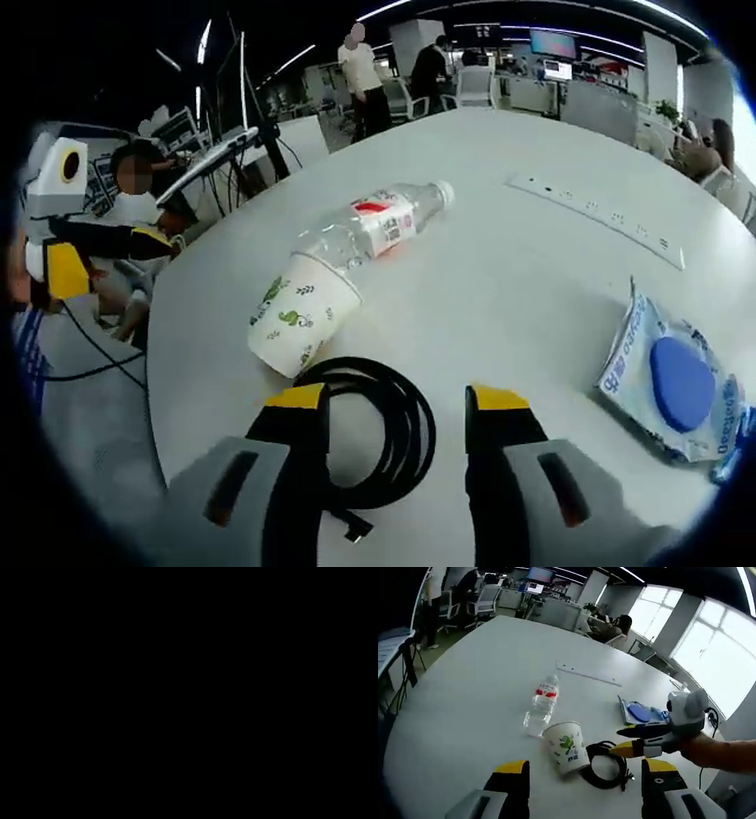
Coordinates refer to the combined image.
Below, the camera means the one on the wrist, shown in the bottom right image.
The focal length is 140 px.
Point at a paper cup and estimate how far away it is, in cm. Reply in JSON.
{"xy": [565, 748], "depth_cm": 21.6}
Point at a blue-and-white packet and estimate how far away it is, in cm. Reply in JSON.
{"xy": [640, 713], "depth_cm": 48.7}
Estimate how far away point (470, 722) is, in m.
0.207
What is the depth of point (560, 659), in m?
0.558
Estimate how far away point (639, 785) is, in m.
0.266
